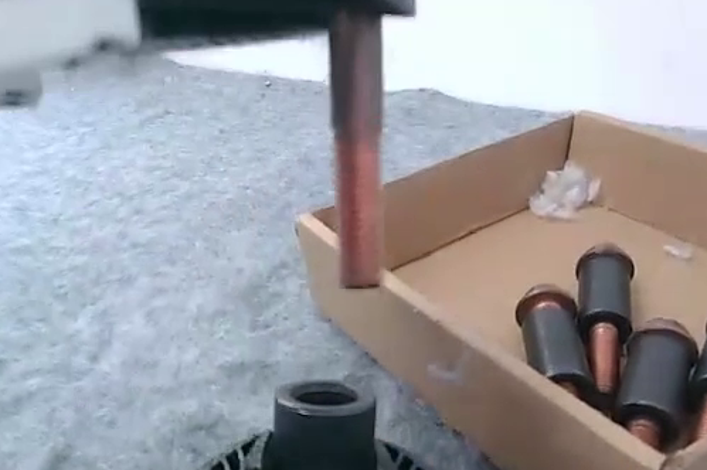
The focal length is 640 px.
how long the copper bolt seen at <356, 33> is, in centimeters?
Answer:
4.9
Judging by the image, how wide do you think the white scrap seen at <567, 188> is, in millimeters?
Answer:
21
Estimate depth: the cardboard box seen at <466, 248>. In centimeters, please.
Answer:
28.4
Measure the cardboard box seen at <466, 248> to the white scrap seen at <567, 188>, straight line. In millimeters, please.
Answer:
58
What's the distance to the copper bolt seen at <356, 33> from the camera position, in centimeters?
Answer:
11.2
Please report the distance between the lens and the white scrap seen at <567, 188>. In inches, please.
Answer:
11.6
